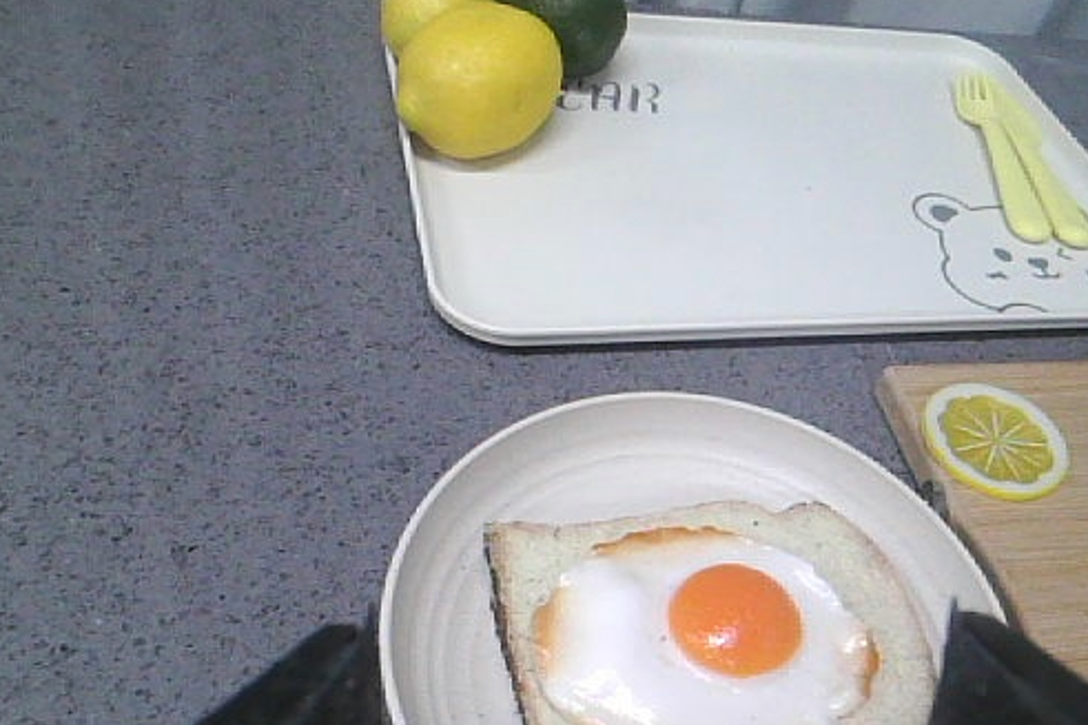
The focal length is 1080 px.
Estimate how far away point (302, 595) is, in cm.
34.3
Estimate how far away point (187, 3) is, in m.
0.56
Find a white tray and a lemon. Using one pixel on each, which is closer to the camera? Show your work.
White tray: at (752, 178), depth: about 55.3 cm
Lemon: at (989, 433), depth: about 43.2 cm
Compare the depths: 43.2 < 55.3
Closer to the camera: lemon
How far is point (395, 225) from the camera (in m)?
0.47
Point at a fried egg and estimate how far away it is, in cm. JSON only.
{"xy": [699, 648], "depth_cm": 32.6}
